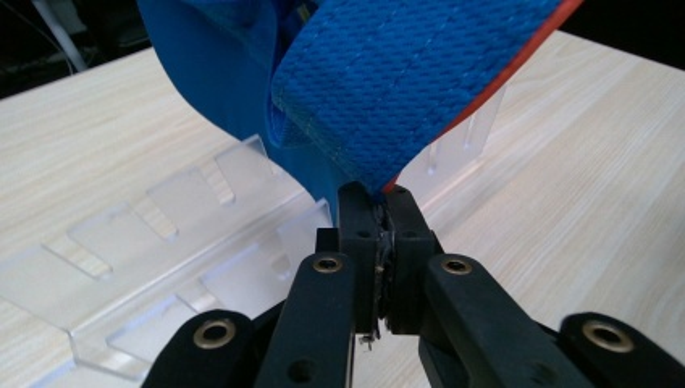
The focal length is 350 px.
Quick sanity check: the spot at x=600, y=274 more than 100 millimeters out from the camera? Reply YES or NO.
YES
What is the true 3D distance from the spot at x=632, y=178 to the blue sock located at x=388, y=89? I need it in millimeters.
About 283 millimeters apart.
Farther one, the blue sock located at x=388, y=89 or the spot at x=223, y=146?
It would be the spot at x=223, y=146.
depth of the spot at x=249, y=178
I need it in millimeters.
220 millimeters or so.
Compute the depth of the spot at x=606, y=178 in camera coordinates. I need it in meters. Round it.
Approximately 0.27 meters.
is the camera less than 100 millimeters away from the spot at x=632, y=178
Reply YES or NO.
NO
